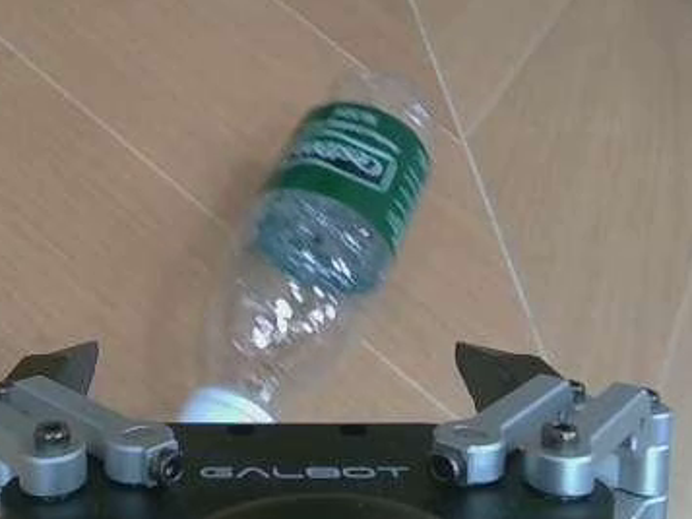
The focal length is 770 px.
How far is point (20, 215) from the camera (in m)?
0.299
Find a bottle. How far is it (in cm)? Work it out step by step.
Position in the image: (320, 235)
Endpoints: (242, 225), (375, 292)
Apparent span = √((375 − 242)² + (292 − 225)²) = 149 px
True span ≈ 5.5 cm
Distance = focal length × true span ÷ apparent span = 770 × 5.5 ÷ 149 = 28.4 cm
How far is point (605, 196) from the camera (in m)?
0.425
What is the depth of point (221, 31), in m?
0.396
